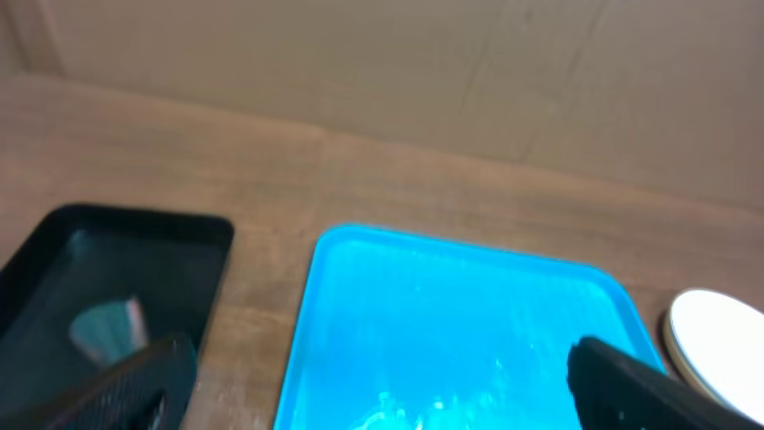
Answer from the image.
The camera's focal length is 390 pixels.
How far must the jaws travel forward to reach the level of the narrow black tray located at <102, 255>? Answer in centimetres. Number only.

28.1

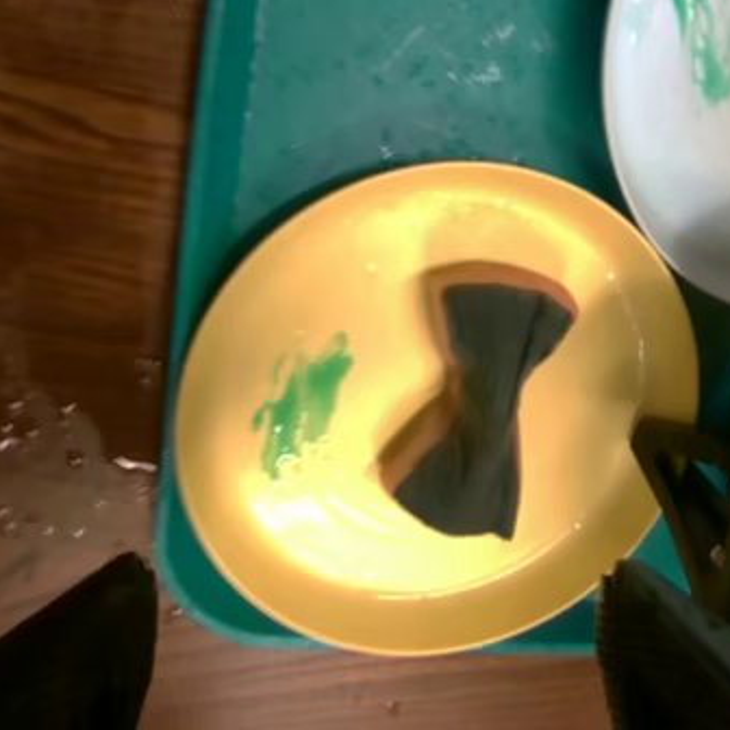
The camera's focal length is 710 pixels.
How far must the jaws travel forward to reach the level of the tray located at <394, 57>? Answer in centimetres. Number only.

17.1

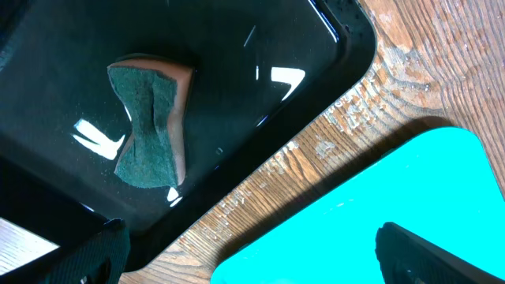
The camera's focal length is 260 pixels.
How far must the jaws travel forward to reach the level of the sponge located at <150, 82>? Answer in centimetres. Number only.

9.1

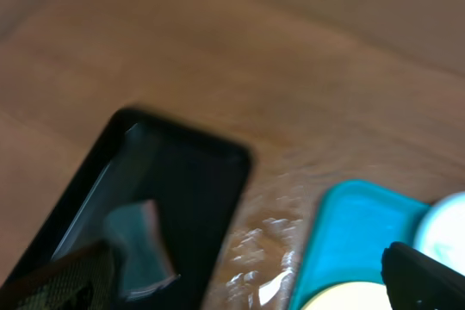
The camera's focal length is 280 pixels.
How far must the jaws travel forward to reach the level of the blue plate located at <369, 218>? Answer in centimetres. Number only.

21.4

